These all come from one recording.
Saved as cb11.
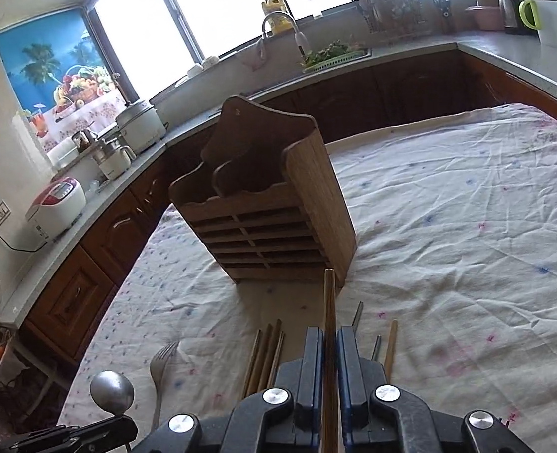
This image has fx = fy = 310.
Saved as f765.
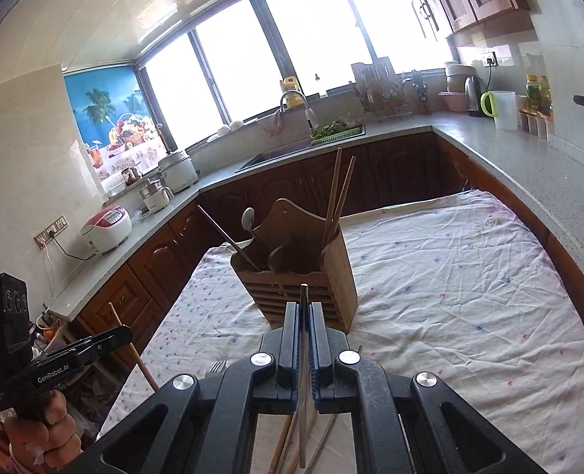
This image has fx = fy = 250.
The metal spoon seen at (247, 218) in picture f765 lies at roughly 15.6 in from the camera.
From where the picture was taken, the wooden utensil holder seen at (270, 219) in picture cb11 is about 10.2 in away.
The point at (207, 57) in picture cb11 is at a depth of 70.7 in.
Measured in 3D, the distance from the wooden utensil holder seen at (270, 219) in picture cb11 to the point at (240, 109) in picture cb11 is 4.4 in.
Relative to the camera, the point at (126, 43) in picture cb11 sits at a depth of 74.8 in.
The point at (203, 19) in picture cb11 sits 68.5 in from the camera.
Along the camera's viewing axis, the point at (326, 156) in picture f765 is 49.8 in out.
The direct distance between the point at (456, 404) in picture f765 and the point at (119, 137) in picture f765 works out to 93.9 in.
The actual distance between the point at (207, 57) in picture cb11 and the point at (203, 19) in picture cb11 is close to 12.8 in.
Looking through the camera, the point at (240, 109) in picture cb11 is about 11.0 in away.
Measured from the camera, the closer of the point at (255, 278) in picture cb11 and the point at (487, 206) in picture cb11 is the point at (487, 206) in picture cb11.
